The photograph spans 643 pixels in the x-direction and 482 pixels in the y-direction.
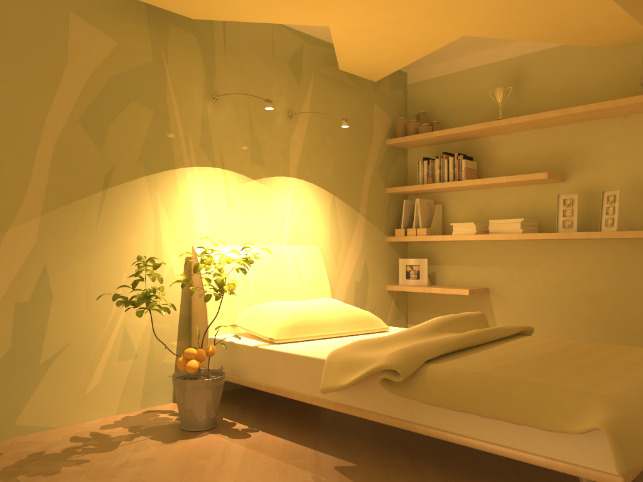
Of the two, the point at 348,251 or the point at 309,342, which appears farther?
the point at 348,251

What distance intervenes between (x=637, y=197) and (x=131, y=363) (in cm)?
323

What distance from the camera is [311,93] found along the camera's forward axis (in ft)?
13.1

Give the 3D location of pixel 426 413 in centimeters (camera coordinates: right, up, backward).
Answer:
(39, -64, -207)

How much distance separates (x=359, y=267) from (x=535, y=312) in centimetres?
132

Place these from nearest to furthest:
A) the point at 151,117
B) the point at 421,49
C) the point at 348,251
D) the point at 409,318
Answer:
the point at 151,117
the point at 421,49
the point at 348,251
the point at 409,318

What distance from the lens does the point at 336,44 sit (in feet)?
11.4

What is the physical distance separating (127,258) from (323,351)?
118 centimetres

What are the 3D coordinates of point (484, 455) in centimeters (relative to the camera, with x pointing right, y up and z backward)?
(68, -90, -233)

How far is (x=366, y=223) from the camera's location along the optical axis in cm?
440

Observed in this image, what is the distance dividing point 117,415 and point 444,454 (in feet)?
5.52

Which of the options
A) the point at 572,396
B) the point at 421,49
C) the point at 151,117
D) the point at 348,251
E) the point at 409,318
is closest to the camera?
the point at 572,396

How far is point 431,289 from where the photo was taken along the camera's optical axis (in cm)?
428

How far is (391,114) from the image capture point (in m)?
4.65

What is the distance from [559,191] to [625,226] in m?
0.52

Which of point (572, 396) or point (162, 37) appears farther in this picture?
point (162, 37)

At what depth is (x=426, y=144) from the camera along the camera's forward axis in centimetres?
460

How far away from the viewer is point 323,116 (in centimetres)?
406

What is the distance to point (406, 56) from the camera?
12.2ft

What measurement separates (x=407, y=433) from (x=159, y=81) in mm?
2279

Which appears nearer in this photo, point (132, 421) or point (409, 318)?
point (132, 421)

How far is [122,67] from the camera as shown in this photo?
2965 millimetres

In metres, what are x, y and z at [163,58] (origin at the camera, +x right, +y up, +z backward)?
(-0.89, 1.03, -3.14)
